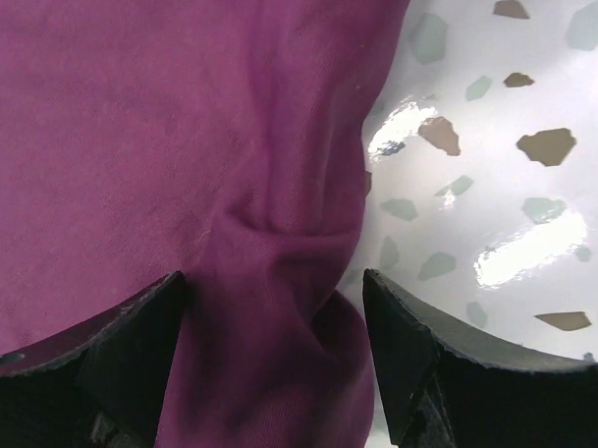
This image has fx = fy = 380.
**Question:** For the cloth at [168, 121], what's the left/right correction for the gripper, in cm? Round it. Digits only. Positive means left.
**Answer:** 4

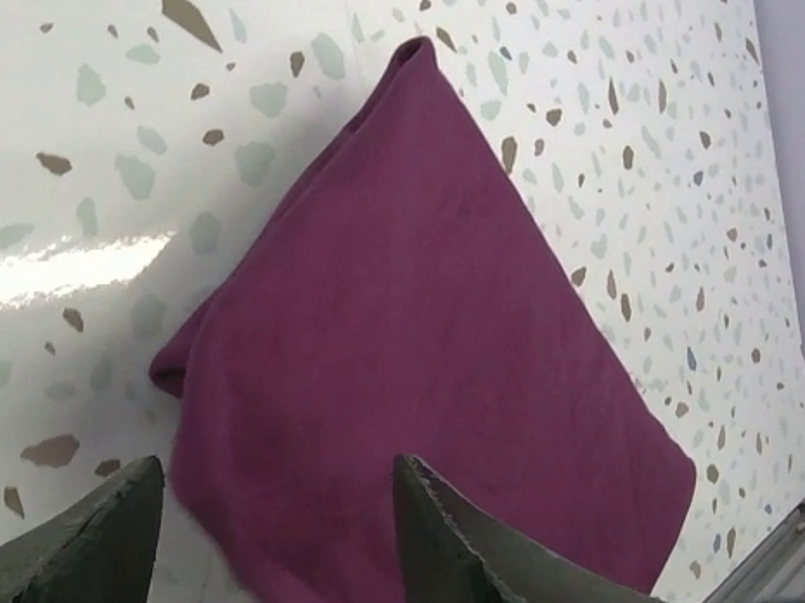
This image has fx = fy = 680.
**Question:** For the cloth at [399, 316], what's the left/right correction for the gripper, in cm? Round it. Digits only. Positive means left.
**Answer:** -4

